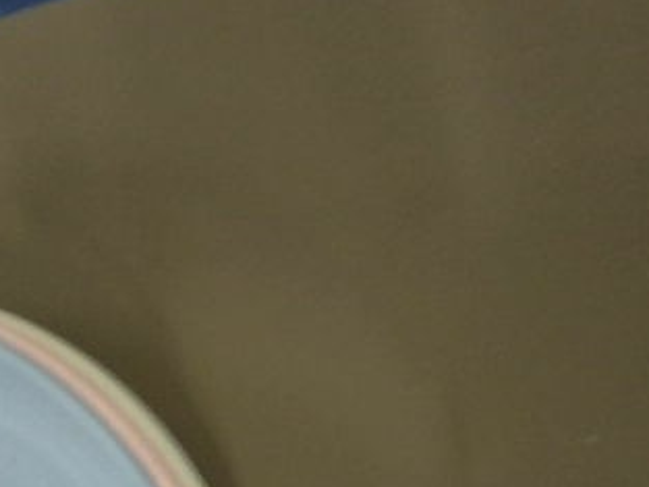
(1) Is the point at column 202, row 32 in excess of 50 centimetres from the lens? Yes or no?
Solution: No
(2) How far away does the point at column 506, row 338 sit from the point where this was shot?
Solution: 25.9 centimetres
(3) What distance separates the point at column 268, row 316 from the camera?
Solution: 27.6 centimetres
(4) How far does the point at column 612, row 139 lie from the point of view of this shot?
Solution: 25.1 centimetres
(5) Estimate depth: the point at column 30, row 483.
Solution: 28.0 centimetres
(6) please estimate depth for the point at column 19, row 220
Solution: 29.7 centimetres
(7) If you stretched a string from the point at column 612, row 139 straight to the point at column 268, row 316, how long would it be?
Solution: 10.4 centimetres
